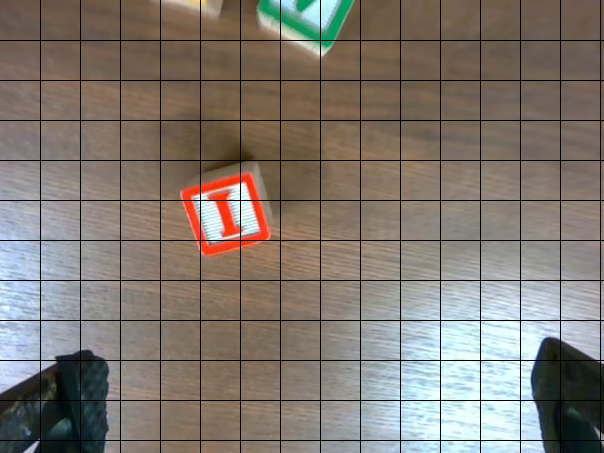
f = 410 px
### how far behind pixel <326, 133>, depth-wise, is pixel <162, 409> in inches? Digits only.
1.7

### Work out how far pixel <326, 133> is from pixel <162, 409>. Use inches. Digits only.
7.0

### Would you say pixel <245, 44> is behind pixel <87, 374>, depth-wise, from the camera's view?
yes

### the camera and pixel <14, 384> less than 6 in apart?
no

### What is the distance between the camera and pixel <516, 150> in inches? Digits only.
7.6

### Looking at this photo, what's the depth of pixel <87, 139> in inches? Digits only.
7.3

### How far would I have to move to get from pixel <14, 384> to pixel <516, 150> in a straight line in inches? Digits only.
11.3

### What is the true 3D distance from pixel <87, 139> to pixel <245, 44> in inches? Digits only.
3.3

